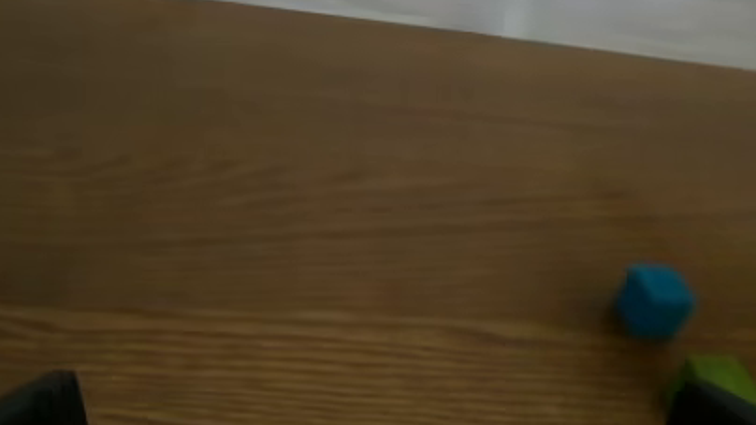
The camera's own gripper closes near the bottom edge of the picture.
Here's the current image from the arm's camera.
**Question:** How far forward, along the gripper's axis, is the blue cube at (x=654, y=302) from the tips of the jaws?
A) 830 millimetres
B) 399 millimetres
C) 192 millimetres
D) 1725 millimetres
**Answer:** C) 192 millimetres

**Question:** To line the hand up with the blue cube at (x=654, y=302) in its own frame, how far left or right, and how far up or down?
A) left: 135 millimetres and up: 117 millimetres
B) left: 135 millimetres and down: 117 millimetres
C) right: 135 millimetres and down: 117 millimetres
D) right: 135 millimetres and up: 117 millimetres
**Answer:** C) right: 135 millimetres and down: 117 millimetres

